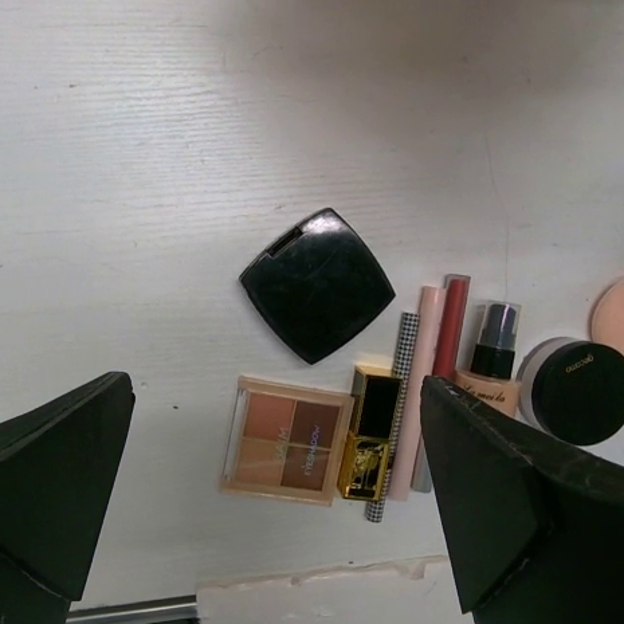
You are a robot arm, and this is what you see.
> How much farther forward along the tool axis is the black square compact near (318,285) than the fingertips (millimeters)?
115 millimeters.
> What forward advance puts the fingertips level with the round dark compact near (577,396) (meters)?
0.081 meters.
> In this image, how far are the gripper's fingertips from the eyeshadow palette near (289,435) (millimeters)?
162 millimeters.
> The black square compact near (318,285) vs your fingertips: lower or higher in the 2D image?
Higher.
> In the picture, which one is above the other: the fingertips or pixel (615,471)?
The fingertips.
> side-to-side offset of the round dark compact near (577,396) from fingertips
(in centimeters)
17.1 centimeters to the right.
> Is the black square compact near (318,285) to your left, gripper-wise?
Nope.
